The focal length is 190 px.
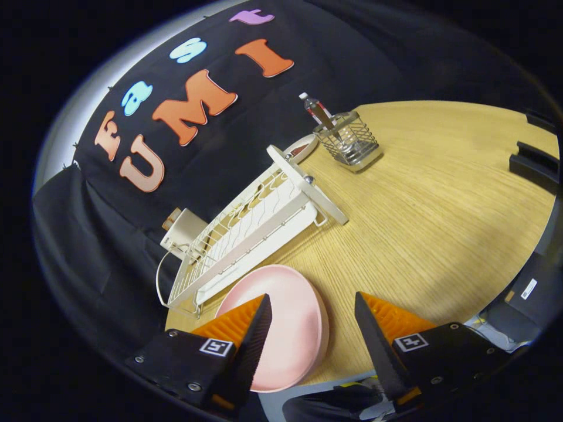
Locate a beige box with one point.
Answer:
(183, 231)

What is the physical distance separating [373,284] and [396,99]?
954mm

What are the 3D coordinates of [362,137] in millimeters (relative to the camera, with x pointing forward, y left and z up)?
(282, -132, 145)

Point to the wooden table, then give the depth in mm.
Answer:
(426,222), 158 mm

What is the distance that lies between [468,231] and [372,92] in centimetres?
86.7

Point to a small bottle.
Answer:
[311,106]

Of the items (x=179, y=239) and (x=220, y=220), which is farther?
(x=179, y=239)

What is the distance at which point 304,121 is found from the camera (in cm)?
73.4

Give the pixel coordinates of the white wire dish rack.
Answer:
(247, 234)

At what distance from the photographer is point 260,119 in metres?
0.725

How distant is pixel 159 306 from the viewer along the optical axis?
74.2 centimetres

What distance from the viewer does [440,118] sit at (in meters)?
0.244

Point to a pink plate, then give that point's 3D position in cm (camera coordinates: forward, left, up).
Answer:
(289, 326), at (17.8, -0.4, -14.7)

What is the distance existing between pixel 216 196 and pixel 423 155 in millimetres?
863

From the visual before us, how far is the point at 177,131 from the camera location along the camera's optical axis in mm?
717

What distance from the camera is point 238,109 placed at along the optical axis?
0.695 m

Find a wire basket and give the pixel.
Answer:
[348,143]

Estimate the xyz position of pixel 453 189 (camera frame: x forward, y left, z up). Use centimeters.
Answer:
(14.9, -18.8, 3.1)

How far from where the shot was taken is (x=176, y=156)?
77.9cm

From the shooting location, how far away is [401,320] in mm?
79

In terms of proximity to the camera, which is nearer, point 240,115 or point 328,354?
point 328,354

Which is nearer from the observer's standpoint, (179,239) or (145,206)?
(179,239)

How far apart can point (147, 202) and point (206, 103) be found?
66.2 cm
